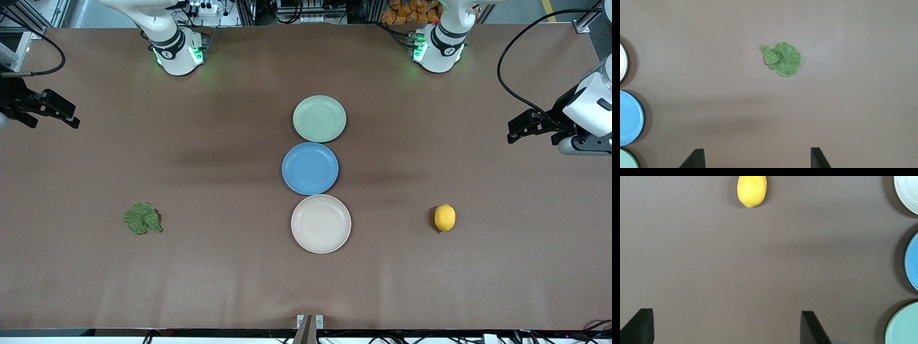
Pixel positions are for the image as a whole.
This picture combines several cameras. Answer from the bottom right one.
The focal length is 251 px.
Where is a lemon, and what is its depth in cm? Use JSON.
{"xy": [753, 187], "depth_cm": 51.7}
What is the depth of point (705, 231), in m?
0.59
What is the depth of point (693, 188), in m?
0.58
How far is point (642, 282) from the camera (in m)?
0.61
